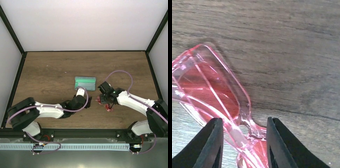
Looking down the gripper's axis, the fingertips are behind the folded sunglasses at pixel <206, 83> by 0.047 m.
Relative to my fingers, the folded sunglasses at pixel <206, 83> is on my left.
